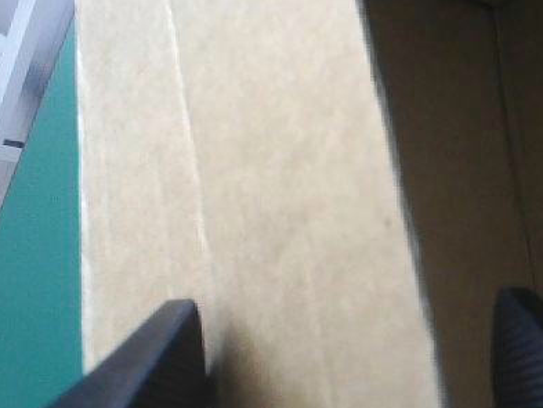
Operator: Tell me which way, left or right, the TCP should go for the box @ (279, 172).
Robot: left
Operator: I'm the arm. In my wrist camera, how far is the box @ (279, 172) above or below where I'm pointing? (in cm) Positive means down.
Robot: -3.2
